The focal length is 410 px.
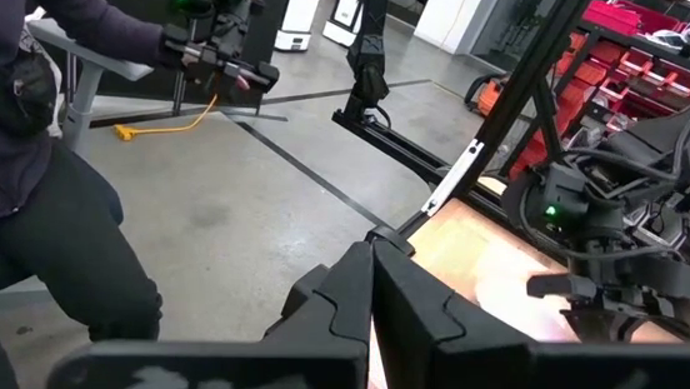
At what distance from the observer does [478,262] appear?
570 mm

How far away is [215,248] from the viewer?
1.54m

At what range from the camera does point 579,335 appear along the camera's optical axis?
17.52 inches

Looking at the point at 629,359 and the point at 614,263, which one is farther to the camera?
the point at 614,263

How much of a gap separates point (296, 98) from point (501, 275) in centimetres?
264.8

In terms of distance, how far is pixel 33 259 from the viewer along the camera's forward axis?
0.58 meters

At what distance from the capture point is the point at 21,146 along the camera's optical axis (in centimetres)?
54.2

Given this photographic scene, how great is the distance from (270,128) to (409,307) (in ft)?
8.16

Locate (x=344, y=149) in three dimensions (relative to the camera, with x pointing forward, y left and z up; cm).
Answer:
(259.9, 0.8, 29.0)

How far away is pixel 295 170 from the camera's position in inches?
86.73

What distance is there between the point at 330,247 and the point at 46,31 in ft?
4.25

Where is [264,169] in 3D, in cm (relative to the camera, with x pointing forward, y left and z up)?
(210.7, 42.6, 13.2)

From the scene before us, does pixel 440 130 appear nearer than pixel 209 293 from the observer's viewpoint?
No

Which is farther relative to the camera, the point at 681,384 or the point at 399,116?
the point at 399,116

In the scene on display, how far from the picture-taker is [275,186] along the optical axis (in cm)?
200.5

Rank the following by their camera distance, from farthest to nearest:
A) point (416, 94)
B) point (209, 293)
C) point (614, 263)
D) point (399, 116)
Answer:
point (416, 94), point (399, 116), point (209, 293), point (614, 263)

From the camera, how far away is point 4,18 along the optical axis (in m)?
0.46

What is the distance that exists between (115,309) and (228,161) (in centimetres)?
146.8

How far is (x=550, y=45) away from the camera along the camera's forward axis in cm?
57.1

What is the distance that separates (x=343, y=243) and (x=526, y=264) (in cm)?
127.3

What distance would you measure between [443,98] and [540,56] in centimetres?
394.9

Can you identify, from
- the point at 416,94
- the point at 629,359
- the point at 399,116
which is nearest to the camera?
the point at 629,359

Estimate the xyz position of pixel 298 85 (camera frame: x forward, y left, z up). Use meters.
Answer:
(3.230, 0.382, 0.877)
